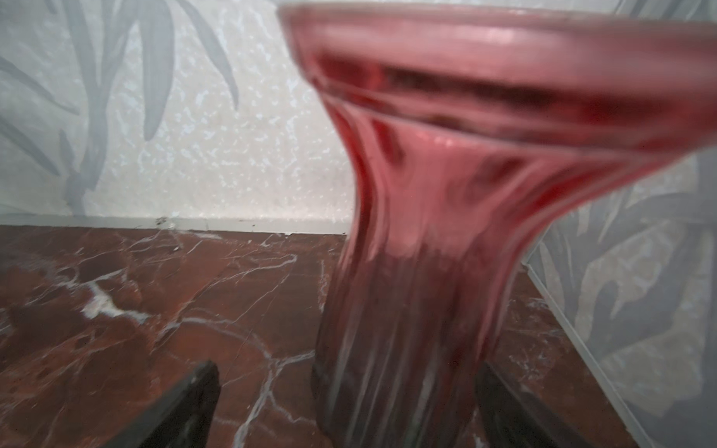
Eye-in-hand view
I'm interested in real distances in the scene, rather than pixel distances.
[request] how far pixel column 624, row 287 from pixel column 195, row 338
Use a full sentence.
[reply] In the real scene, pixel column 624, row 287 and pixel column 195, row 338 are separated by 16 in, point to point.
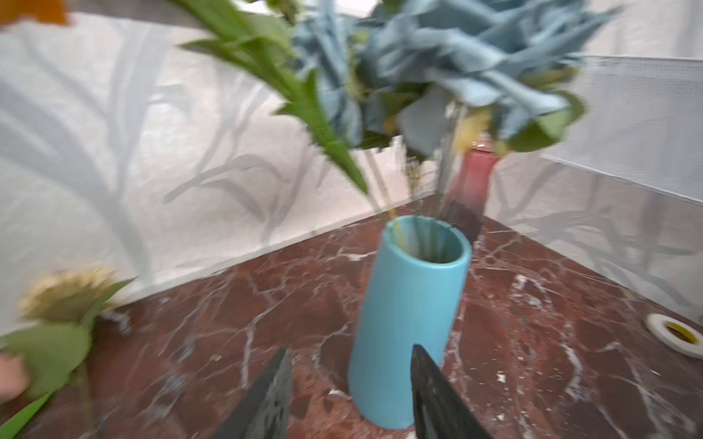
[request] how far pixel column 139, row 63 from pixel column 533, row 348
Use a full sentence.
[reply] In the real scene, pixel column 139, row 63 and pixel column 533, row 348 are separated by 26 in, point to point.
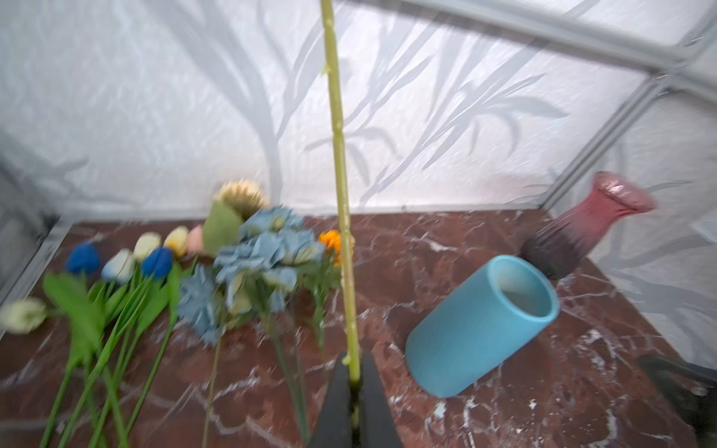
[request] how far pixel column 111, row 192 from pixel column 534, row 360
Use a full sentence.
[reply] In the real scene, pixel column 111, row 192 and pixel column 534, row 360 are separated by 32 in, point to point.
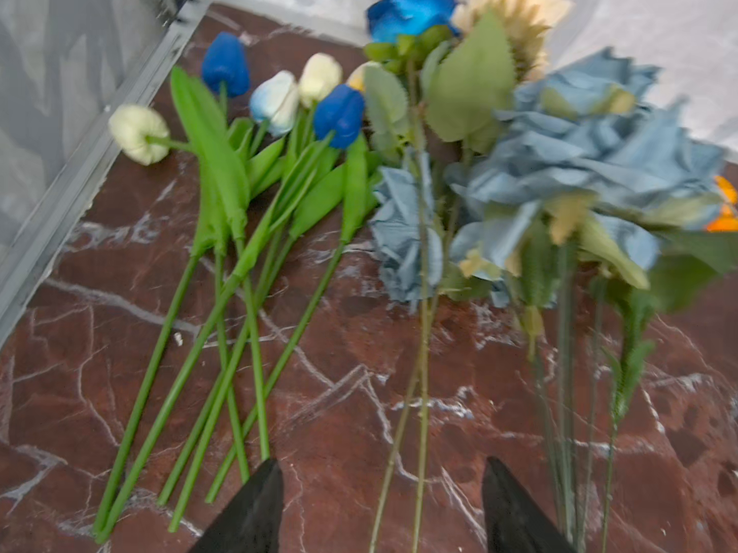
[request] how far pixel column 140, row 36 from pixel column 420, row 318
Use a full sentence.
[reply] In the real scene, pixel column 140, row 36 and pixel column 420, row 318 are separated by 16 in, point to point.
